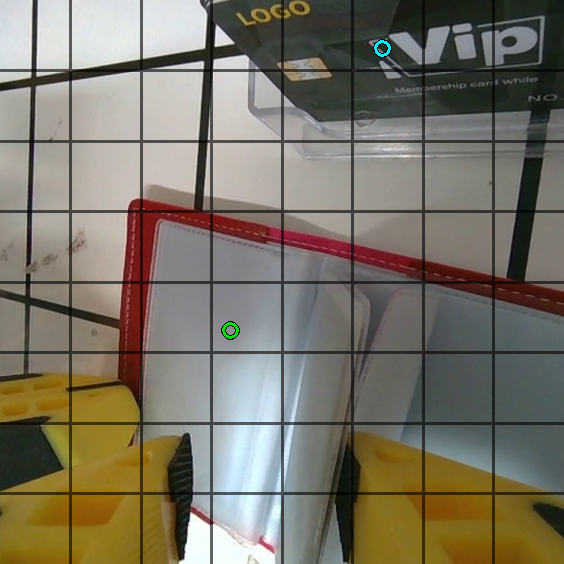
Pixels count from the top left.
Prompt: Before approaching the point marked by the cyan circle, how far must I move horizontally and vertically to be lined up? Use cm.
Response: Correction is 2.4 cm right and 7.4 cm up.

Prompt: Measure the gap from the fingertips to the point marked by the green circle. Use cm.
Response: My estimate: 5.8 cm.

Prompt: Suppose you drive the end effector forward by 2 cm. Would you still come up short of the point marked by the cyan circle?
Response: Yes.

